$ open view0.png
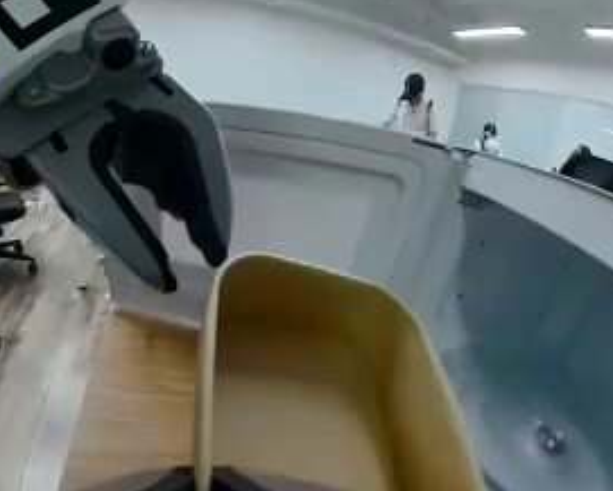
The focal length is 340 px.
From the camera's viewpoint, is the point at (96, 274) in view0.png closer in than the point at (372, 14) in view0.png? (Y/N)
Y
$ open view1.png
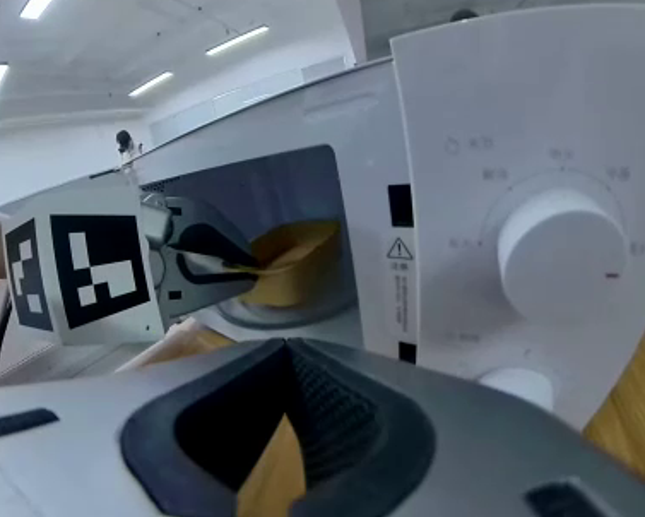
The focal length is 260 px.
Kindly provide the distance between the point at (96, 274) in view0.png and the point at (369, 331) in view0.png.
2.15 meters
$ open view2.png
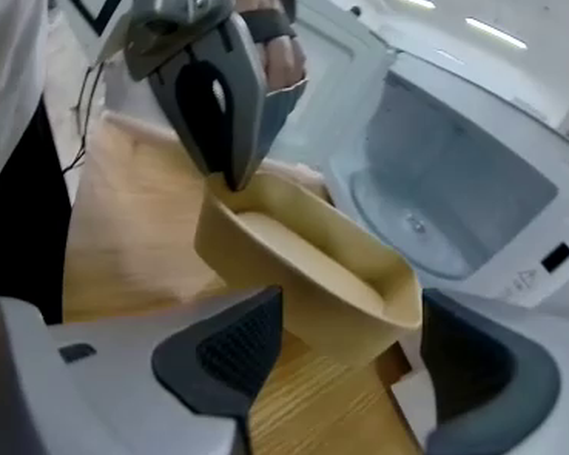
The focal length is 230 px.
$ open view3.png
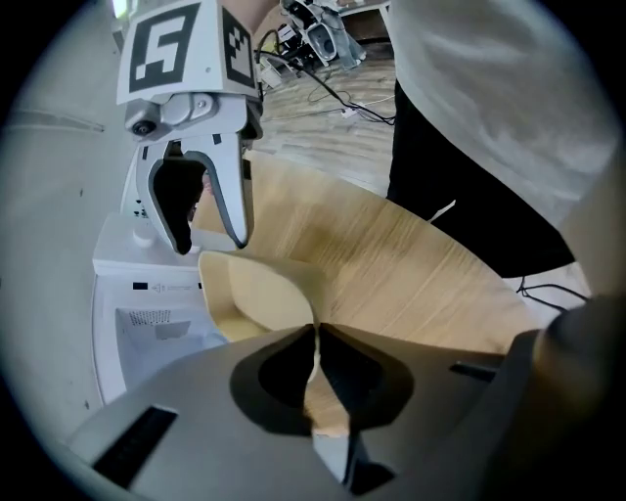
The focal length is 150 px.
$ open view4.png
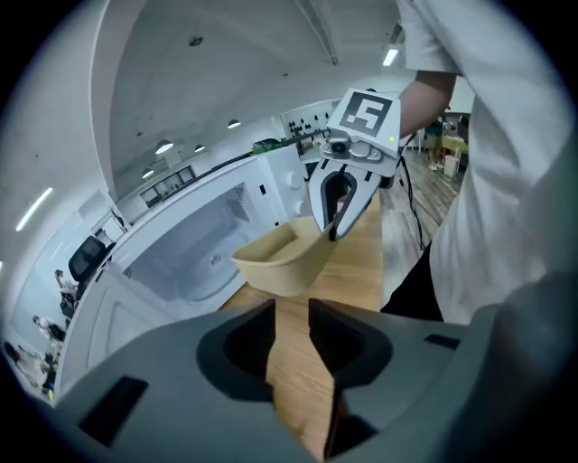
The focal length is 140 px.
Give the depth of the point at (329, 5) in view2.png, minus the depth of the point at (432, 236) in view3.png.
0.05 meters
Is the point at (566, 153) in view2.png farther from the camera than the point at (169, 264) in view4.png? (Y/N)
N
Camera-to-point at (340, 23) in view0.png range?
4.94 meters
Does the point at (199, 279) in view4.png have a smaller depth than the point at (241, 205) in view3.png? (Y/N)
N
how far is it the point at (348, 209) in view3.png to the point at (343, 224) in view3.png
0.02 meters
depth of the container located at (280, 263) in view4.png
0.12 meters
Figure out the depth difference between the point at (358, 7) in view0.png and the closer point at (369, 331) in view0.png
4.73 meters
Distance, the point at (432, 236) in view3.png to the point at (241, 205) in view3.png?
0.20 meters
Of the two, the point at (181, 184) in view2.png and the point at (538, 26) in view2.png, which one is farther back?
The point at (538, 26) in view2.png
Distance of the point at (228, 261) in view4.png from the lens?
0.35 meters
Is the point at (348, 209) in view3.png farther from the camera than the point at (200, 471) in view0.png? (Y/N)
Y
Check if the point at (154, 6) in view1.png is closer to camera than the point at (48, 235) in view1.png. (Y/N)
N
